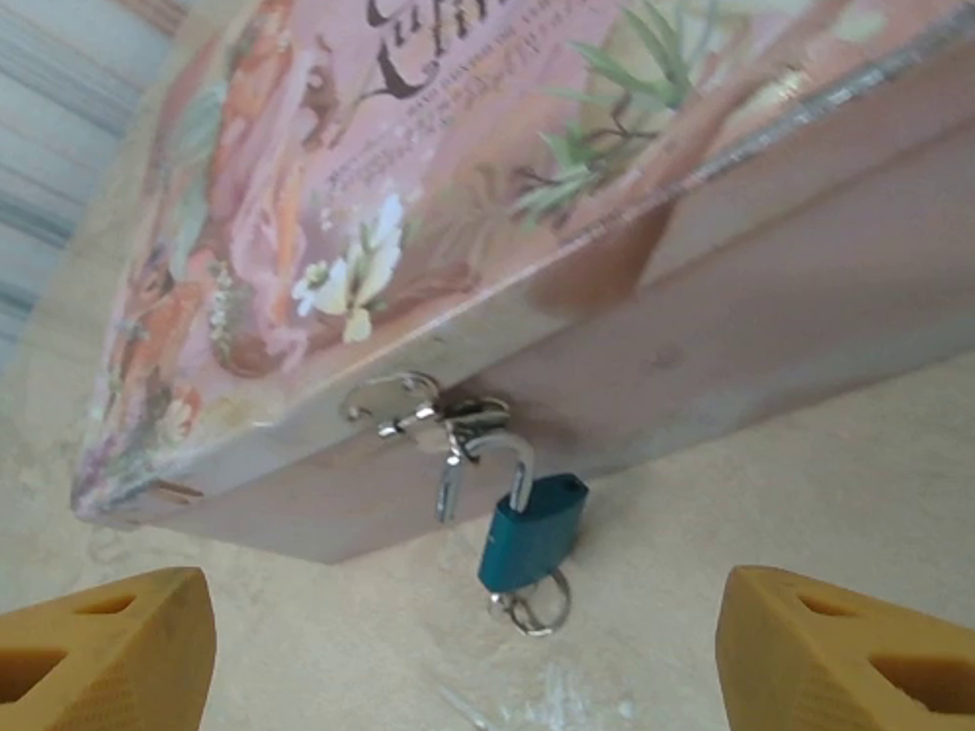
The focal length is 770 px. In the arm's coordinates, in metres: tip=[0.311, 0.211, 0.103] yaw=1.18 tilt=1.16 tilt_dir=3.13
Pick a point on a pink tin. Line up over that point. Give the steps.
Pink tin: pixel (485, 155)
Spot straight below the gripper: (768, 680)
Gap right in the image: about 0.000 m
Gap up in the image: about 0.078 m
Image right, in the arm's axes = (cos(yaw), sin(yaw)) = (cos(1.18), sin(1.18)) = (0.381, 0.925)
Image up, in the arm's axes = (-sin(yaw), cos(yaw)) = (-0.925, 0.381)
Move = gap right * image right + gap up * image up = 0.000 * (0.381, 0.925) + 0.078 * (-0.925, 0.381) = (-0.072, 0.030) m
Target = tip + move = (0.311, 0.211) + (-0.072, 0.030) = (0.239, 0.241) m
Length of the move = sqrt((-0.072)^2 + 0.030^2) = 0.078 m
Lined up to begin with (within 0.02 m)? 0.078 >= 0.02, so no
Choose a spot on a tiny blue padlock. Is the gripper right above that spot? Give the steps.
Tiny blue padlock: pixel (532, 530)
Spot straight below the gripper: (768, 680)
Gap right in the image: about -0.039 m
Gap up in the image: about 0.032 m
Image right, in the arm's axes = (cos(yaw), sin(yaw)) = (cos(1.18), sin(1.18)) = (0.381, 0.925)
Image up, in the arm's axes = (-sin(yaw), cos(yaw)) = (-0.925, 0.381)
Move = gap right * image right + gap up * image up = -0.039 * (0.381, 0.925) + 0.032 * (-0.925, 0.381) = (-0.044, -0.024) m
Target = tip + move = (0.311, 0.211) + (-0.044, -0.024) = (0.267, 0.187) m
Length of the move = sqrt((-0.044)^2 + (-0.024)^2) = 0.050 m
Lined up (within 0.02 m)? 0.050 >= 0.02, so no
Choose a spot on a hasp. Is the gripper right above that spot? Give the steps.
Hasp: pixel (407, 405)
Spot straight below the gripper: (768, 680)
Gap right in the image: about -0.034 m
Gap up in the image: about 0.045 m
Image right, in the arm's axes = (cos(yaw), sin(yaw)) = (cos(1.18), sin(1.18)) = (0.381, 0.925)
Image up, in the arm's axes = (-sin(yaw), cos(yaw)) = (-0.925, 0.381)
Move = gap right * image right + gap up * image up = -0.034 * (0.381, 0.925) + 0.045 * (-0.925, 0.381) = (-0.055, -0.014) m
Target = tip + move = (0.311, 0.211) + (-0.055, -0.014) = (0.256, 0.197) m
Length of the move = sqrt((-0.055)^2 + (-0.014)^2) = 0.057 m
Lined up (within 0.02 m)? 0.057 >= 0.02, so no
